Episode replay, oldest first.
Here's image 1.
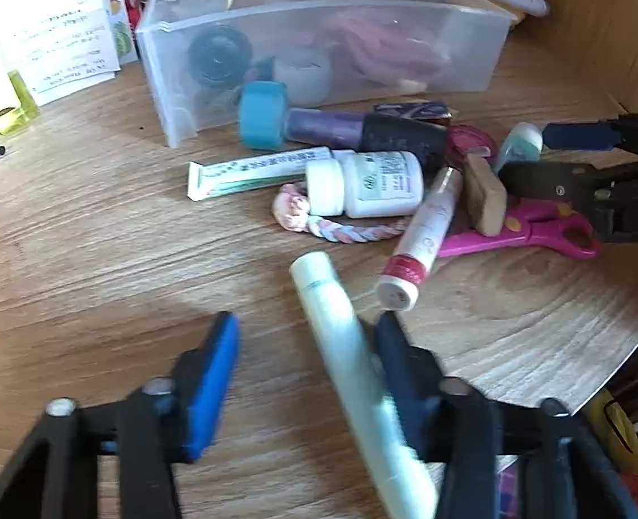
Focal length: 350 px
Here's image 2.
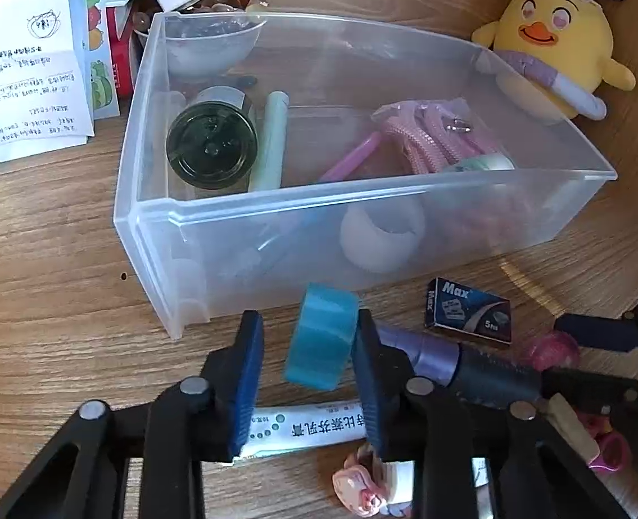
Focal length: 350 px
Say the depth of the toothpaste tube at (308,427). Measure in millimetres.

Roughly 113 millimetres

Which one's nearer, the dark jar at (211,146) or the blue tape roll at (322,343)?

The blue tape roll

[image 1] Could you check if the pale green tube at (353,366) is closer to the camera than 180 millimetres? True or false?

True

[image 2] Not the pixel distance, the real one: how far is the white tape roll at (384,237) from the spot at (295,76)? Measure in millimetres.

Roughly 158 millimetres

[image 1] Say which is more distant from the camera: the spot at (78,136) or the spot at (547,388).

The spot at (78,136)

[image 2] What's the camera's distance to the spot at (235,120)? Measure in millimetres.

Roughly 135 millimetres

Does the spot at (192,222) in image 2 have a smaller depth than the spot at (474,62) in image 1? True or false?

True

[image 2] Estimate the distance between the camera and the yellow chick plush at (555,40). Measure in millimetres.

Roughly 241 millimetres

